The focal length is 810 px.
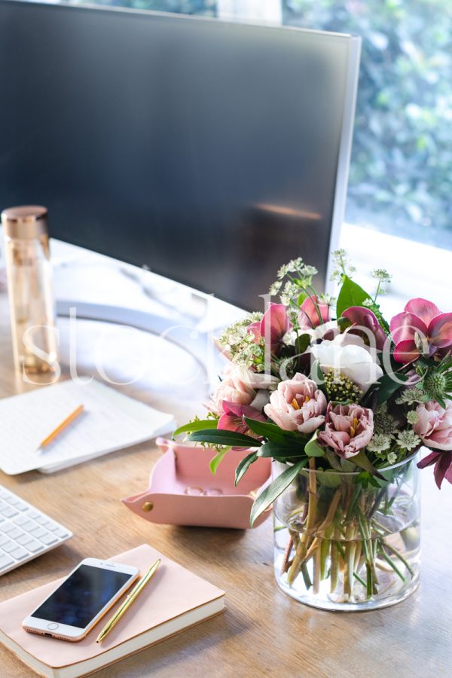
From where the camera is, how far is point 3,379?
1360 mm

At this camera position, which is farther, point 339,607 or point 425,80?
point 425,80

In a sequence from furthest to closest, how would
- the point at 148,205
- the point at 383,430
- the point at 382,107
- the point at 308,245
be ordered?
the point at 382,107
the point at 148,205
the point at 308,245
the point at 383,430

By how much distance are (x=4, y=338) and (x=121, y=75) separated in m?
0.55

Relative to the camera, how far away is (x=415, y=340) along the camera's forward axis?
72 cm

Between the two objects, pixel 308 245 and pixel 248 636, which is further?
pixel 308 245

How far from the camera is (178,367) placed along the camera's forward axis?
1388 mm

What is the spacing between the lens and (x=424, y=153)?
2.09 m

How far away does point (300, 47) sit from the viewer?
0.99 metres

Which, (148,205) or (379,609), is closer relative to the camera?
(379,609)

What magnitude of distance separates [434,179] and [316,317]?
1455 millimetres

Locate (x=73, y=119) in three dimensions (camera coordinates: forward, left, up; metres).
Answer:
(1.41, 0.26, 0.38)

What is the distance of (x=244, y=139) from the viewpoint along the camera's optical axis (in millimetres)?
1109

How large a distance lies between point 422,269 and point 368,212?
629mm

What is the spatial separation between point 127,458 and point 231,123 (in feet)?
1.58

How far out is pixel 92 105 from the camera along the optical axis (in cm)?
136

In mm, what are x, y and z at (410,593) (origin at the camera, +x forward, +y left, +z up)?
(823, -187, -258)

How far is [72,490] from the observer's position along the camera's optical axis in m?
1.02

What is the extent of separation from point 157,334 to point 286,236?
1.58ft

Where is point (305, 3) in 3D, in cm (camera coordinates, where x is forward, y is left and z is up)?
(204, -20, 84)

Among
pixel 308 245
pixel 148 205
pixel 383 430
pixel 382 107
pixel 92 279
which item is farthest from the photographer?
pixel 382 107

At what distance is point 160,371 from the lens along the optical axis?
4.50ft

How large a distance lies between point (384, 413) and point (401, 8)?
1565mm
